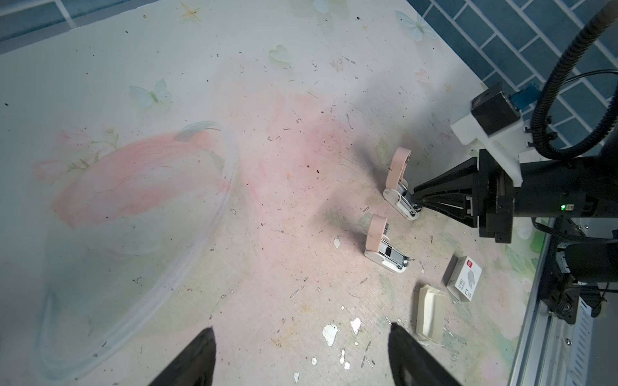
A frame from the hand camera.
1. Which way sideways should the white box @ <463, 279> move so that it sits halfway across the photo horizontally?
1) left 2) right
1
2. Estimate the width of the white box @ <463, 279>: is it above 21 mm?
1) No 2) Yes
2
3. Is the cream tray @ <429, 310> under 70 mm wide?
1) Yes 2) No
1
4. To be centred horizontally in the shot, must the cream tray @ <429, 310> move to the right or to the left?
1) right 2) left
2
